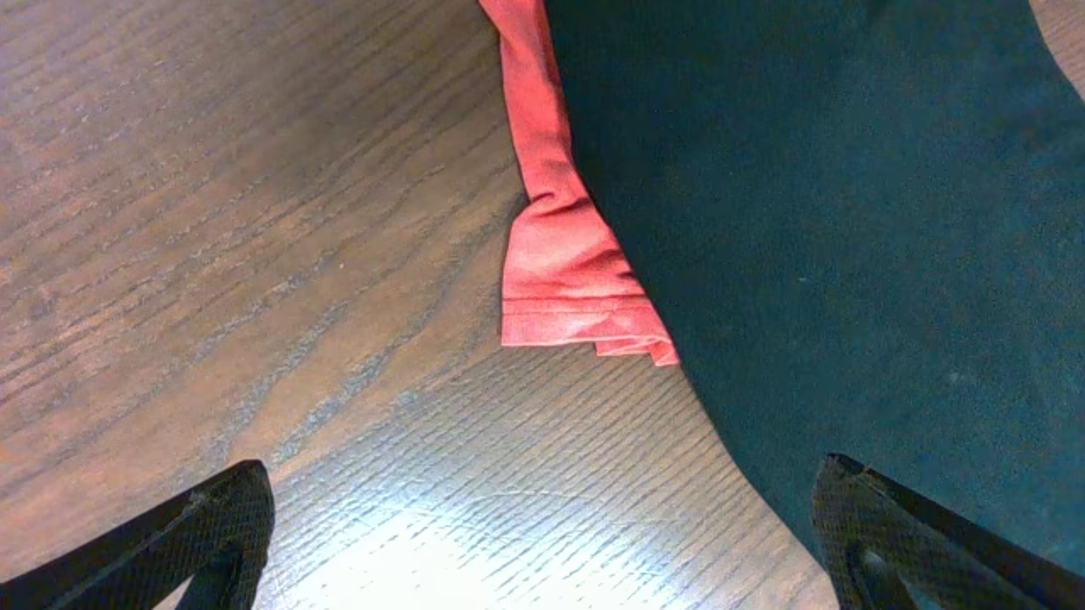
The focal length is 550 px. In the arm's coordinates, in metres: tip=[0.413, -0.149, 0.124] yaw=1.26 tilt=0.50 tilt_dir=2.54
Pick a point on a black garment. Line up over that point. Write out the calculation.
Black garment: pixel (831, 143)
Going straight down, the gripper lands at: (490, 403)
Gap right in the picture ≈ 0.147 m
Gap up in the picture ≈ 0.112 m
Picture right, in the arm's axes = (cos(yaw), sin(yaw)) = (cos(1.26), sin(1.26)) = (0.306, 0.952)
Picture up, in the arm's axes = (-sin(yaw), cos(yaw)) = (-0.952, 0.306)
Move = gap right · picture right + gap up · picture up = 0.147 · (0.306, 0.952) + 0.112 · (-0.952, 0.306) = (-0.062, 0.174) m
Target = tip + move = (0.413, -0.149) + (-0.062, 0.174) = (0.351, 0.025) m
Length of the move = √((-0.062)² + 0.174²) = 0.185 m
Lined up before moving (within 0.02 m)? 0.185 ≥ 0.02, so no
